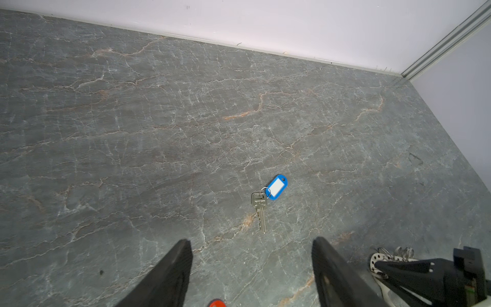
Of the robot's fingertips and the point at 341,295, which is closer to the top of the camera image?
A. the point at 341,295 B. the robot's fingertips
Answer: B.
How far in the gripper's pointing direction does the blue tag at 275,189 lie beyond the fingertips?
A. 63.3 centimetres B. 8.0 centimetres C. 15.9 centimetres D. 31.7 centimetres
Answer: C.
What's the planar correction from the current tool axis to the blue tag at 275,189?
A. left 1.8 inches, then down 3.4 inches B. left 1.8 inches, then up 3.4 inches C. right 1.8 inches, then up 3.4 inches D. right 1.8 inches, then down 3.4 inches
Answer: D.
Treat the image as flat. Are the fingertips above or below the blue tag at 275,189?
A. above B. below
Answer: B.
